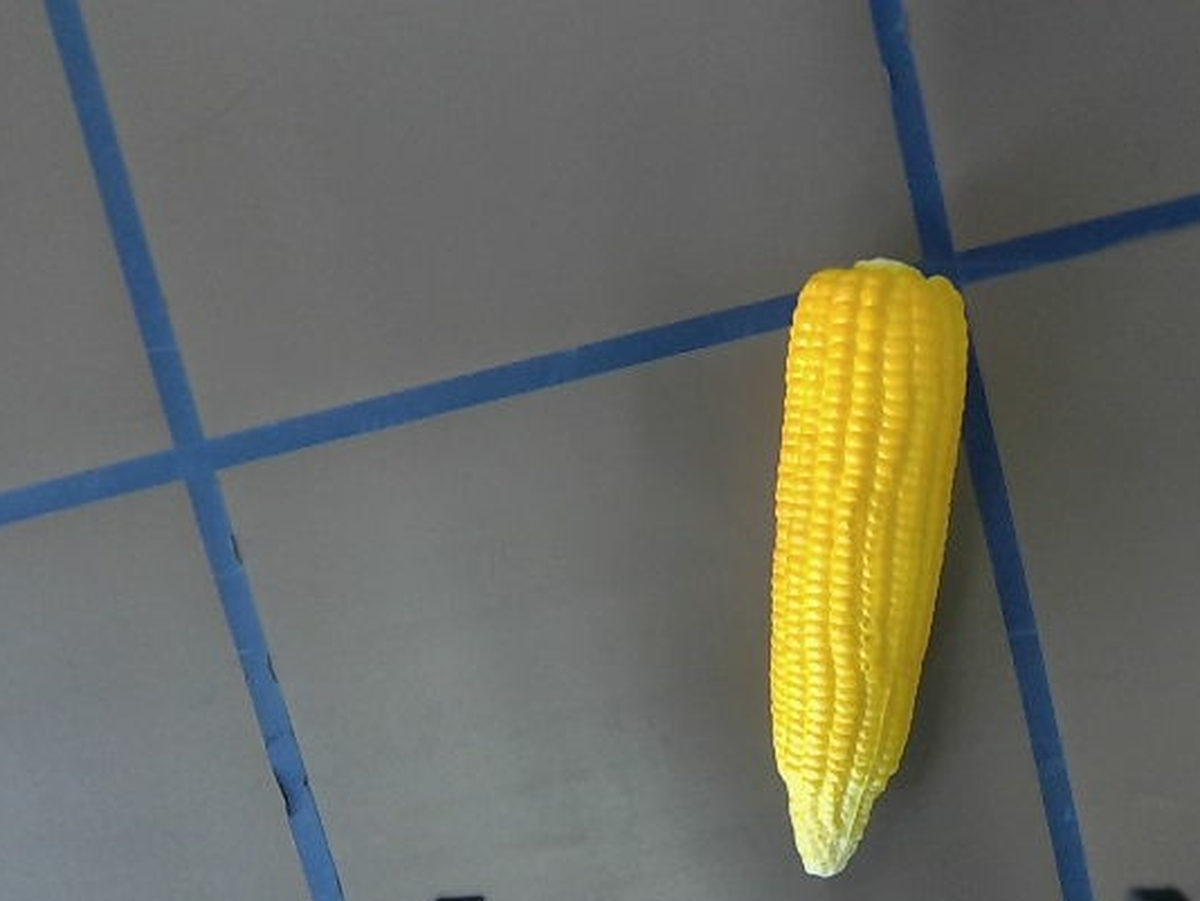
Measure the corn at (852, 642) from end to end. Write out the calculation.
Real size ≈ 18.1 cm
Endpoints: (833, 874), (886, 260)
Apparent size = sqrt((886 - 833)^2 + (874 - 260)^2) = 616 px
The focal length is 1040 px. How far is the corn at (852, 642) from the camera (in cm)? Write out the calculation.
Depth = focal length * real size / apparent size = 1040 * 18.1 / 616 = 30.6 cm
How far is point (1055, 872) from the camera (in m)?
0.345
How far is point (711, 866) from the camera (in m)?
0.343
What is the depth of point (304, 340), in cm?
32.0
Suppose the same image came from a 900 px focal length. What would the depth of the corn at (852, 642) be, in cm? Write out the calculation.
Depth = focal length * real size / apparent size = 900 * 18.1 / 616 = 26.4 cm
